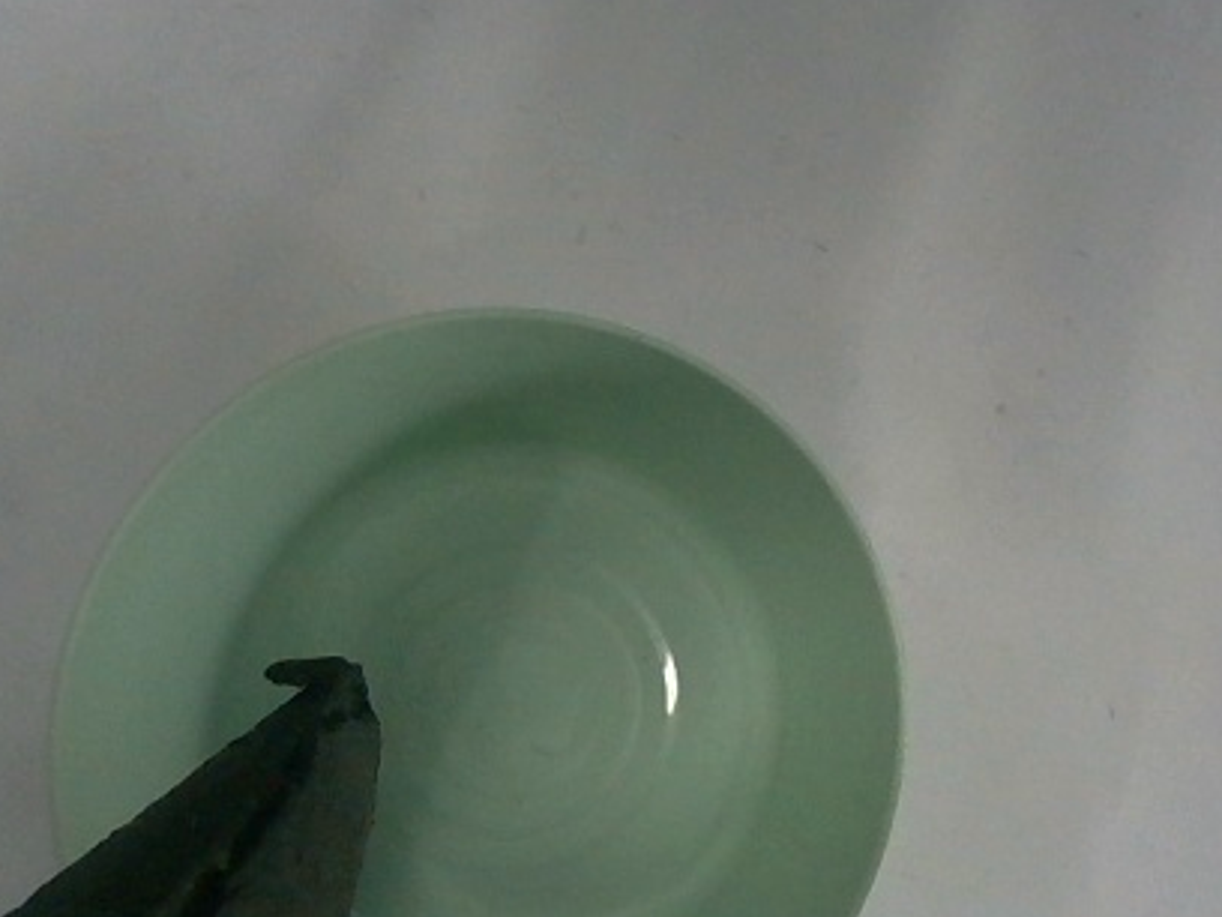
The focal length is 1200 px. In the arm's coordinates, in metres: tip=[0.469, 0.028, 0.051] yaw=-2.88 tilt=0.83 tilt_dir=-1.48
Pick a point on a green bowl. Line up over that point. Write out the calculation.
Green bowl: pixel (537, 690)
Going straight down, the gripper lands at: (704, 754)
Gap right in the picture ≈ -0.028 m
Gap up in the picture ≈ 0.010 m
Picture right, in the arm's axes = (cos(yaw), sin(yaw)) = (cos(-2.88), sin(-2.88)) = (-0.966, -0.259)
Picture up, in the arm's axes = (-sin(yaw), cos(yaw)) = (0.259, -0.966)
Move = gap right · picture right + gap up · picture up = -0.028 · (-0.966, -0.259) + 0.010 · (0.259, -0.966) = (0.030, -0.002) m
Goal = tip + move = (0.469, 0.028) + (0.030, -0.002) = (0.499, 0.026) m
Distance to move = √(0.030² + (-0.002)²) = 0.030 m
Already lined up (within 0.02 m)? 0.030 ≥ 0.02, so no
